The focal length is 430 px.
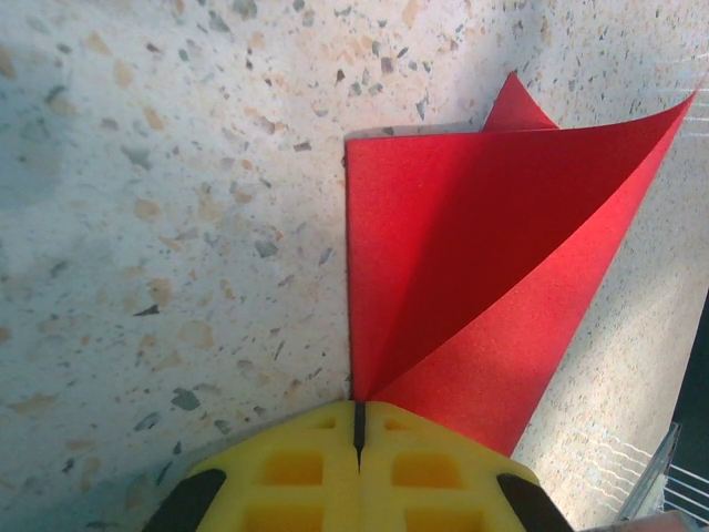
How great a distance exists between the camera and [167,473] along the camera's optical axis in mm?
67

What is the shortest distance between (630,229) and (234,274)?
0.215 metres

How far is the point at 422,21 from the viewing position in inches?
3.26

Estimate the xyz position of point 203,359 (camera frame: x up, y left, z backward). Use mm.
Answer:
(-15, 24, -67)

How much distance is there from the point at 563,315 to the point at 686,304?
1.203ft

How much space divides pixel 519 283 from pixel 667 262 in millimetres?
256

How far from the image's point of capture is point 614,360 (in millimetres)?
250

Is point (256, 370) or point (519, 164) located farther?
point (519, 164)

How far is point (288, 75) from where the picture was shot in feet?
0.217

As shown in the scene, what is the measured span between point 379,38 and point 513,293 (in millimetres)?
64

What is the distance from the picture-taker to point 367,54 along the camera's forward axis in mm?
76

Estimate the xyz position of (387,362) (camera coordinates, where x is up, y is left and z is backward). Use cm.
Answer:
(-2.1, -0.7, -9.3)

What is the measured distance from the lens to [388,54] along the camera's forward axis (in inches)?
3.10

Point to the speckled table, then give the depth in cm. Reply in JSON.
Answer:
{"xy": [167, 222], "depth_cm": 5.9}

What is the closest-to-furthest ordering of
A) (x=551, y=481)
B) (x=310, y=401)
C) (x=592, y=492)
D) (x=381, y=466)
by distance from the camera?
1. (x=381, y=466)
2. (x=310, y=401)
3. (x=551, y=481)
4. (x=592, y=492)

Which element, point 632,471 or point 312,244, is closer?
point 312,244

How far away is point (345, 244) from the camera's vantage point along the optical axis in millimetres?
82

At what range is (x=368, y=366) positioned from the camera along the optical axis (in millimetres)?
91
